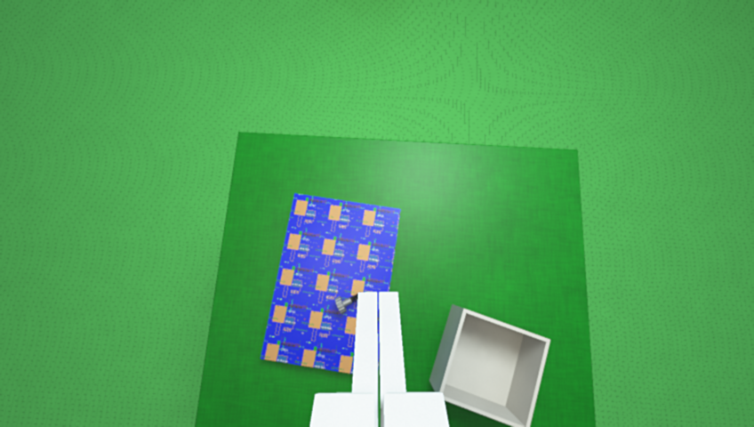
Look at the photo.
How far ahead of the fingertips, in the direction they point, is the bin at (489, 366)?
~6.7 inches.
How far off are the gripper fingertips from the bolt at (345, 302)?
~11.9 inches.
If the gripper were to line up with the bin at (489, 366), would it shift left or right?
Right.
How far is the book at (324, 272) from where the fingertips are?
~12.8 inches.
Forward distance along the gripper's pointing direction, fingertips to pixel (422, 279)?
~9.9 inches.
